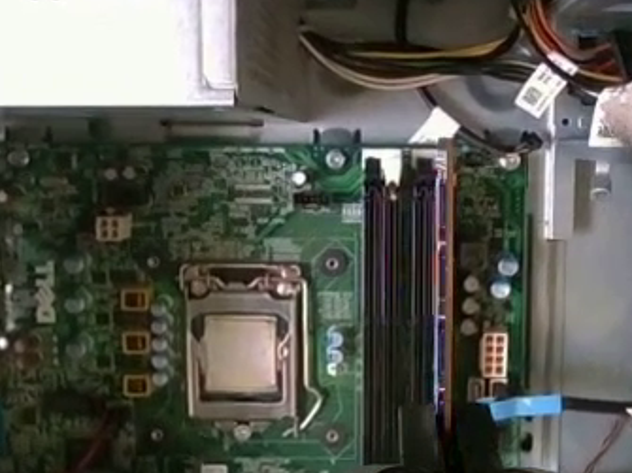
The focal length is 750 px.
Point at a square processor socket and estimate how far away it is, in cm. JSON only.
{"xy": [244, 308], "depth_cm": 31.1}
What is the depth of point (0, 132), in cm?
31.4
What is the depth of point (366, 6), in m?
0.314
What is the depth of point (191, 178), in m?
0.311
